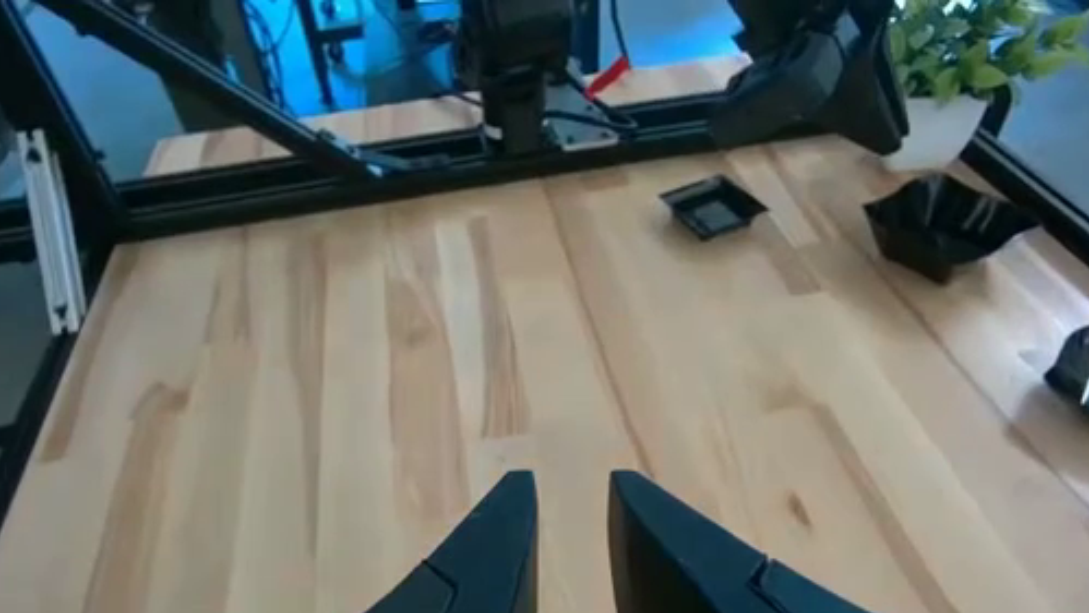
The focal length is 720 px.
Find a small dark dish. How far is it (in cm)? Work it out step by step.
Location: (943, 225)
Edge pixels: (884, 257), (984, 194)
Size in pixels = √((984 − 884)² + (257 − 194)²) = 118 px
Real size ≈ 8.2 cm
Distance = focal length × real size ÷ size in pixels = 720 × 8.2 ÷ 118 = 50.0 cm
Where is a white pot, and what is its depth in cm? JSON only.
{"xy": [943, 123], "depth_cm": 54.1}
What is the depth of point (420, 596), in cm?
6.8
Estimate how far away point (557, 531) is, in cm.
38.3
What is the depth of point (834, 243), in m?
0.532
